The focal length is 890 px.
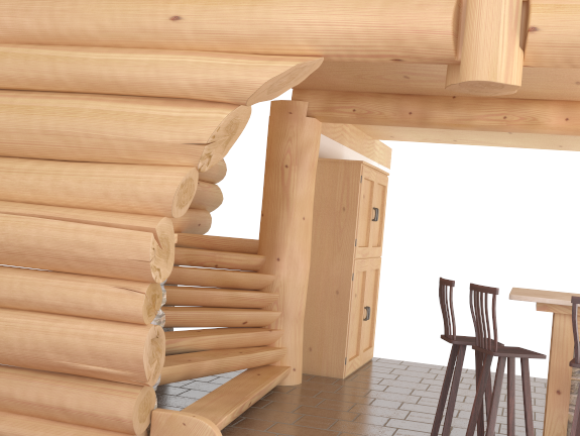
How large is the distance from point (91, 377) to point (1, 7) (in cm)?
269

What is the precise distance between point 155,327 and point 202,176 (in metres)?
4.27

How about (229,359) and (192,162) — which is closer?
(192,162)

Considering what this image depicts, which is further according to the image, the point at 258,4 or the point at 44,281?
the point at 44,281

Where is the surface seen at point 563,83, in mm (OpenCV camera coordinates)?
(2324, -1145, 7643)

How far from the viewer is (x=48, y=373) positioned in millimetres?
6290

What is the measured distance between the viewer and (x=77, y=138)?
6.22 metres

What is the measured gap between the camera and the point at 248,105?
6005 millimetres

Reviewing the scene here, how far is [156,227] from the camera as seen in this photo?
6.02 meters

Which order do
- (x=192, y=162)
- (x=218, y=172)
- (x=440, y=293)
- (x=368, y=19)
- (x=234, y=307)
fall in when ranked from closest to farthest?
(x=368, y=19)
(x=192, y=162)
(x=440, y=293)
(x=234, y=307)
(x=218, y=172)

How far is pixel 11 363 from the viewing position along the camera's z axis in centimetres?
630

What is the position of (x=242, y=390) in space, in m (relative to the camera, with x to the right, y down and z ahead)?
(-0.41, 1.47, 7.65)

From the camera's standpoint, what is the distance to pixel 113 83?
242 inches

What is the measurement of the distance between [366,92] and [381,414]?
3189 mm

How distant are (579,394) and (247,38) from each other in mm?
3348

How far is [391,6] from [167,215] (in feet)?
6.67

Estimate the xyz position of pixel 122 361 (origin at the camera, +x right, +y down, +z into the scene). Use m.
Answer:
(-1.12, 0.96, 5.96)

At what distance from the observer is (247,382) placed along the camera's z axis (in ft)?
26.4

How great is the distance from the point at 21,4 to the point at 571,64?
3.73m

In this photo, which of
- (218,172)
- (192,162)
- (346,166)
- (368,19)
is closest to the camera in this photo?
(368,19)

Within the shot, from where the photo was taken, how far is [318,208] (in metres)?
9.96

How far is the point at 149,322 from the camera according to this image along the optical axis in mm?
6072
